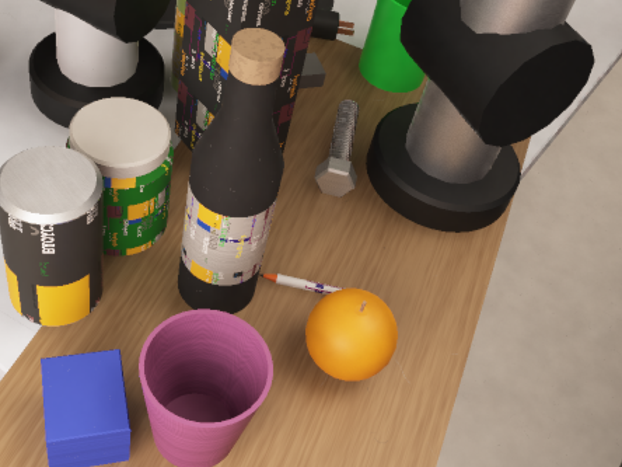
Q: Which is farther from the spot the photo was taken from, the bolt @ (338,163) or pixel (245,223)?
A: the bolt @ (338,163)
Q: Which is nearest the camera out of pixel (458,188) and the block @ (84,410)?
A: the block @ (84,410)
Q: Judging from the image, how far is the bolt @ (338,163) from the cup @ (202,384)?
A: 232 millimetres
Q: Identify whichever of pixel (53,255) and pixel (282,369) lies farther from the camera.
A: pixel (282,369)
